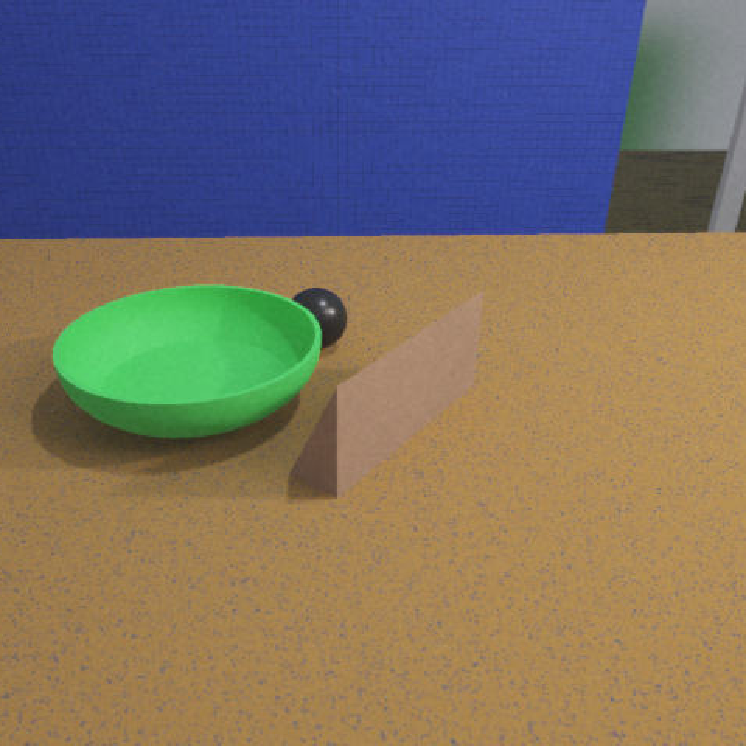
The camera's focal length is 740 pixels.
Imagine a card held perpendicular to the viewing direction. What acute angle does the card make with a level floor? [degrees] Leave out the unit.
61

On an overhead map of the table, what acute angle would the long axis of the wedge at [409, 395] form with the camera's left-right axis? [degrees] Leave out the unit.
55

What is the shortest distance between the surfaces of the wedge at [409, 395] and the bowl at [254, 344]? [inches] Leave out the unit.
1.0

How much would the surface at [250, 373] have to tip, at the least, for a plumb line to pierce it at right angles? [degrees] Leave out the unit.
0

